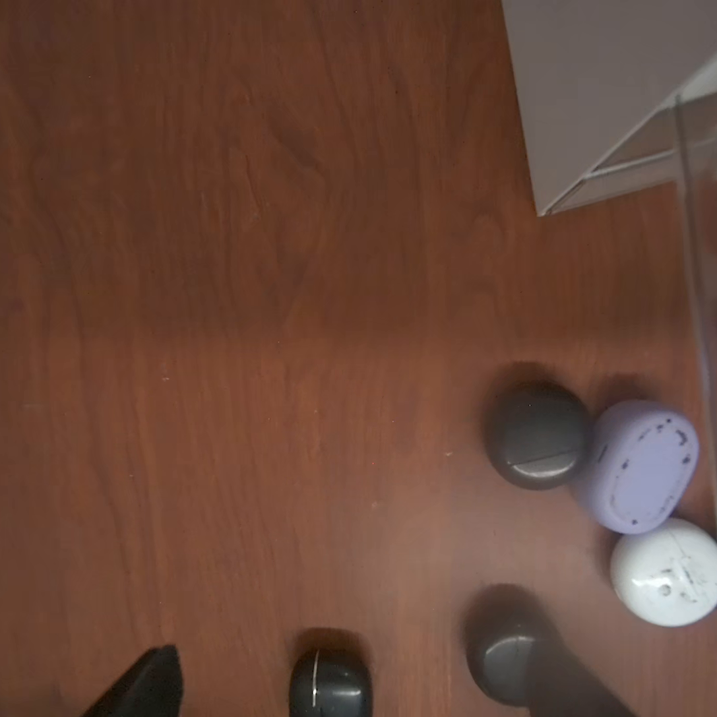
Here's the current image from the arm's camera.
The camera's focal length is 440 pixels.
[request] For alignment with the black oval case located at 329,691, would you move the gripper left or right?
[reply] Left.
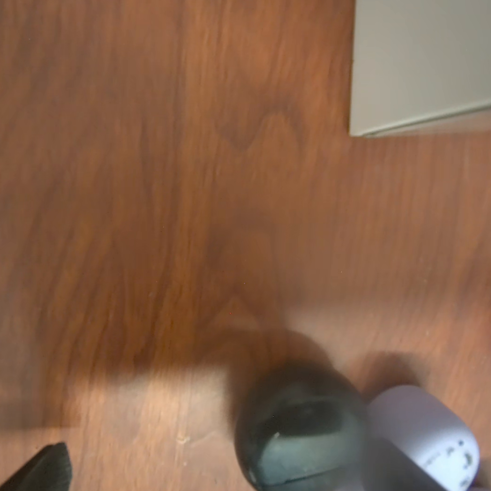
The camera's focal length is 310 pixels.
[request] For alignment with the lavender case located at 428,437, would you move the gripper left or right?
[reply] Right.
